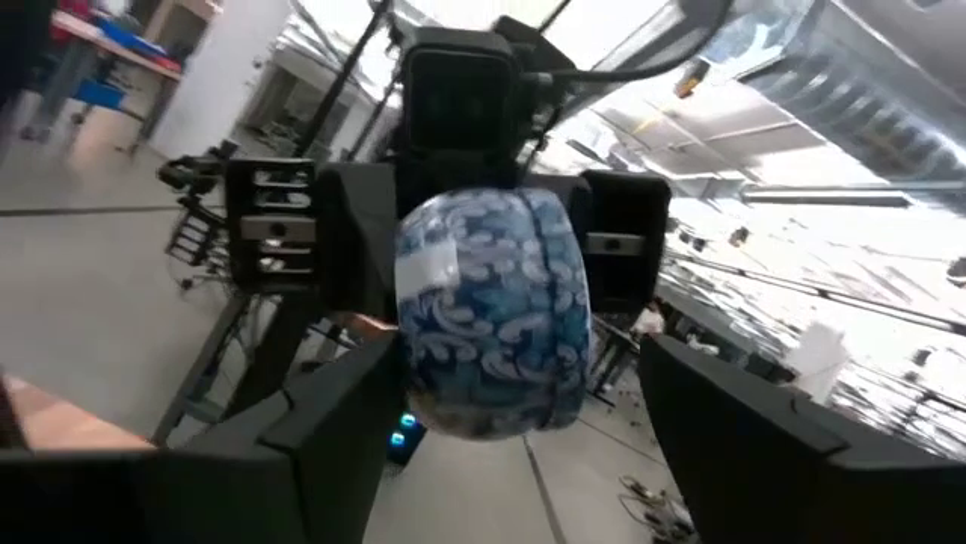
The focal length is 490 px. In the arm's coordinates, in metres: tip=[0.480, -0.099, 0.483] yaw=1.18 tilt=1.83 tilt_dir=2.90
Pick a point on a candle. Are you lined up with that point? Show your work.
Candle: pixel (491, 309)
Going straight down, the gripper lands at: (494, 408)
Gap right in the image ≈ -0.013 m
Gap up in the image ≈ -0.008 m, ignoring height (the point only appears above the landing spot because of the viewpoint)
Image right, in the arm's axes = (cos(yaw), sin(yaw)) = (cos(1.18), sin(1.18)) = (0.381, 0.925)
Image up, in the arm's axes = (-sin(yaw), cos(yaw)) = (-0.925, 0.381)
Move = gap right × image right + gap up × image up = -0.013 × (0.381, 0.925) + (-0.008) × (-0.925, 0.381) = (0.002, -0.015) m
New position = tip + move = (0.480, -0.099) + (0.002, -0.015) = (0.482, -0.114) m
Distance to move = √(0.002² + (-0.015)²) = 0.015 m
Lined up (within 0.02 m)? 0.015 < 0.02, so yes
